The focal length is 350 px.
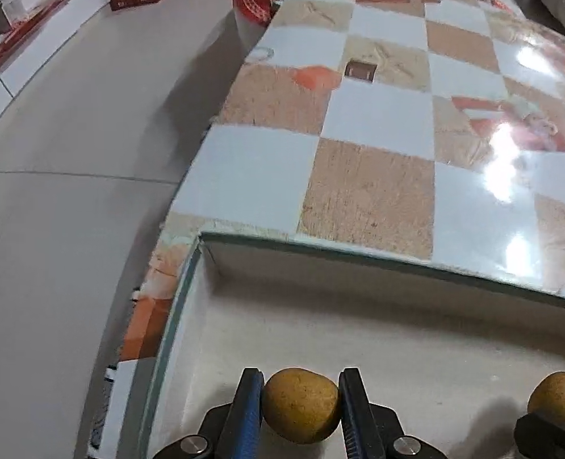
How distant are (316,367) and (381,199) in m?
0.089

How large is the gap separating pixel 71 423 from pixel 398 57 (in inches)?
35.01

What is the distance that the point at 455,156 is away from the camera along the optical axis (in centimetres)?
18.5

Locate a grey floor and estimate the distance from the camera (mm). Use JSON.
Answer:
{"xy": [43, 185], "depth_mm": 949}

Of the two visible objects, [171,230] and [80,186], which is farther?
[80,186]

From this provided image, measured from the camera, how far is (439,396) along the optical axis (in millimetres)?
120

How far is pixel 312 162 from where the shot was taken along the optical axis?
18.4 cm

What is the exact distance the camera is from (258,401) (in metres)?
0.100

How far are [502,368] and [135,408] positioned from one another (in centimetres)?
16.3

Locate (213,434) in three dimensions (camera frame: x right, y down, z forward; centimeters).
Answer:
(-1.9, 5.3, 8.0)

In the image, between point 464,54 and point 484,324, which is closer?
point 484,324

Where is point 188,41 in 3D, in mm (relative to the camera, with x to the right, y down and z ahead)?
(-392, -795, 1275)

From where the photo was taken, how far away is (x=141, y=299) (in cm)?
15.1

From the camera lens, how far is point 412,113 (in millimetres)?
202

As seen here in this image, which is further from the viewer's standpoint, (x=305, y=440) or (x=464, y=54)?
(x=464, y=54)

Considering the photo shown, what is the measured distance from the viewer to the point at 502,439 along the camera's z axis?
10.7 cm

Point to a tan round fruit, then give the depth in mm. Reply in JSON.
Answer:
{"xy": [300, 405], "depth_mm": 96}

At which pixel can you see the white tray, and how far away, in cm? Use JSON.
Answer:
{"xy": [412, 299], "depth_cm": 13.1}

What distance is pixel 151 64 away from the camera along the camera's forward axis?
3.958 ft

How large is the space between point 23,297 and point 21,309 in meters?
0.033
